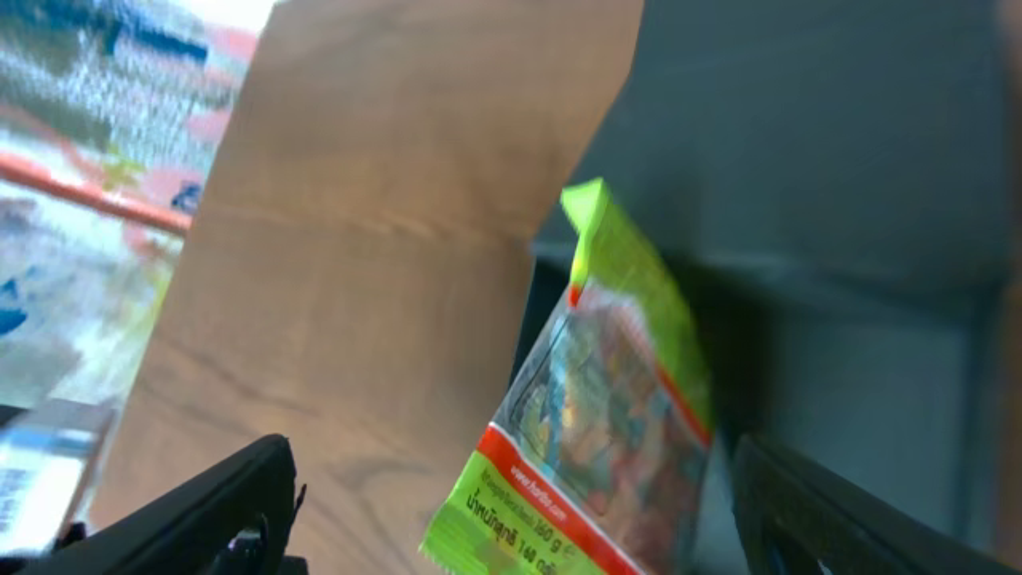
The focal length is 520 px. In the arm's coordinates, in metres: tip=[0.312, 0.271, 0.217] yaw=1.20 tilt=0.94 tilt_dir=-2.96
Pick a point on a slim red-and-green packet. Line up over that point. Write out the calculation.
Slim red-and-green packet: at (572, 502)
Spot straight below the gripper: (758, 468)
Error right in the image ≈ -0.030 m
Error up in the image ≈ -0.011 m
Image right, in the arm's axes = (cos(yaw), sin(yaw)) = (cos(1.20), sin(1.20)) = (0.362, 0.932)
Image up, in the arm's axes = (-sin(yaw), cos(yaw)) = (-0.932, 0.362)
Move = error right × image right + error up × image up = -0.030 × (0.362, 0.932) + (-0.011) × (-0.932, 0.362) = (-0.001, -0.032) m
Target = tip + move = (0.312, 0.271) + (-0.001, -0.032) = (0.311, 0.239) m
Length of the move = √((-0.001)² + (-0.032)²) = 0.032 m
Lined up already (within 0.02 m)? 0.032 ≥ 0.02, so no
